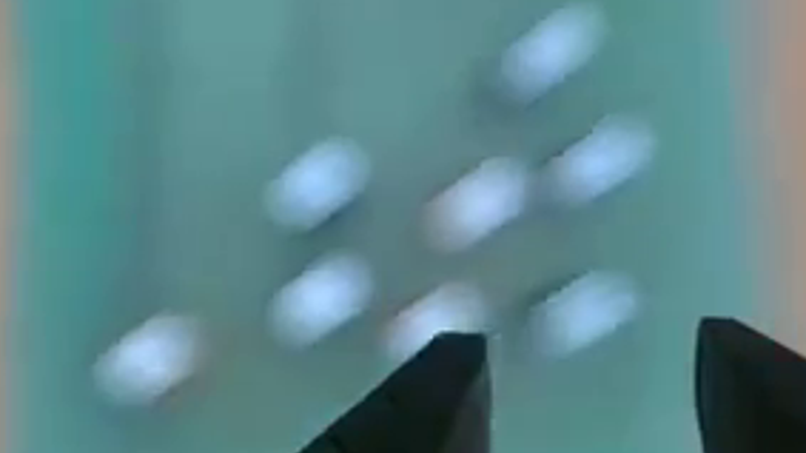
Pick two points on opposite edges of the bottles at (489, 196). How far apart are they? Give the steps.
Actual size: about 3.8 cm
Opposite edges: (430, 241), (528, 168)
Size in the image = sqrt((528 - 430)^2 + (241 - 168)^2) = 122 px
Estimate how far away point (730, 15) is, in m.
0.305
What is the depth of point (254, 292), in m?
0.268
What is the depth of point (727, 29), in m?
0.304
